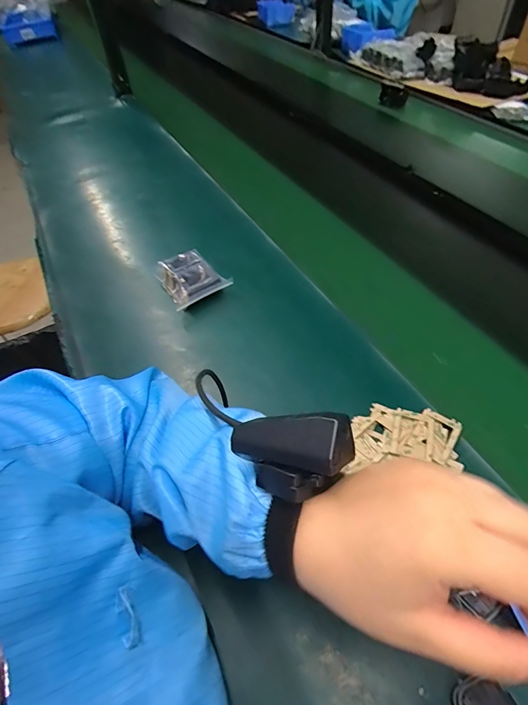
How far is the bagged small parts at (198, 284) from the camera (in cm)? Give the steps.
Edge pixels: (176, 309), (232, 279)
True span ≈ 9.6 cm
Span in pixels = √((232 − 176)² + (309 − 279)²) = 64 px
Focal length ≈ 390 px
Distance from the camera = focal length × true span / span in pixels = 390 × 9.6 / 64 = 58.5 cm
